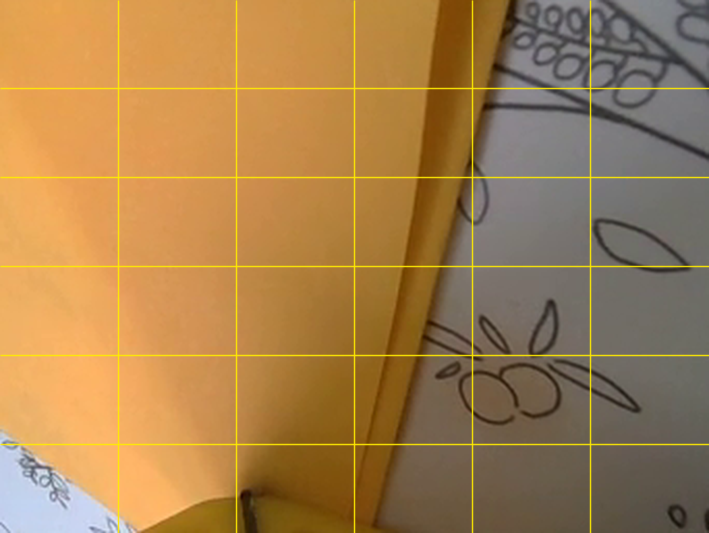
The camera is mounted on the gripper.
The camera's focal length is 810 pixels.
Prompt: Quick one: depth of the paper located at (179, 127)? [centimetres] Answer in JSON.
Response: {"estimate_cm": 7.5}

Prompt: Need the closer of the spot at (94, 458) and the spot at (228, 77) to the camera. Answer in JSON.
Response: {"estimate": "spot at (228, 77)"}

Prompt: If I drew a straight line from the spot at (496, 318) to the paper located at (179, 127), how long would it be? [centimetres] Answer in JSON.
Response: {"estimate_cm": 3.3}

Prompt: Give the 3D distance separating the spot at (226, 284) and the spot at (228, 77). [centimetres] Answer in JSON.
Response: {"estimate_cm": 2.1}

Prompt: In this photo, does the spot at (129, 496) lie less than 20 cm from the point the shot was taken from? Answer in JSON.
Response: {"estimate": true}

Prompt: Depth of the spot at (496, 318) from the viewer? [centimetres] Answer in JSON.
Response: {"estimate_cm": 6.8}

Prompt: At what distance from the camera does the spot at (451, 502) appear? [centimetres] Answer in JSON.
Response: {"estimate_cm": 7.8}

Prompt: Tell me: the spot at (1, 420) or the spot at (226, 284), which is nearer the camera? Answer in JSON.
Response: {"estimate": "spot at (226, 284)"}

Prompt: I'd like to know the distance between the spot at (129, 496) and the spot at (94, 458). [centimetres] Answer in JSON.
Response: {"estimate_cm": 0.7}

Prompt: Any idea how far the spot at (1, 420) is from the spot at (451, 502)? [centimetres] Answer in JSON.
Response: {"estimate_cm": 7.2}

